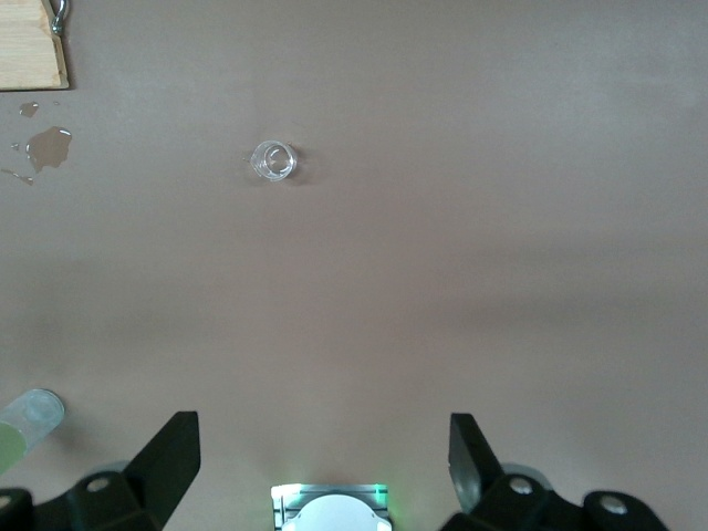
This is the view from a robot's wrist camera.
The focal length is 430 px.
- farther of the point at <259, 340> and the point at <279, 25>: point at <259, 340>
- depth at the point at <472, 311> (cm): 63.7
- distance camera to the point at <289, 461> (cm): 71.0
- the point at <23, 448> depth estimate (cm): 60.3
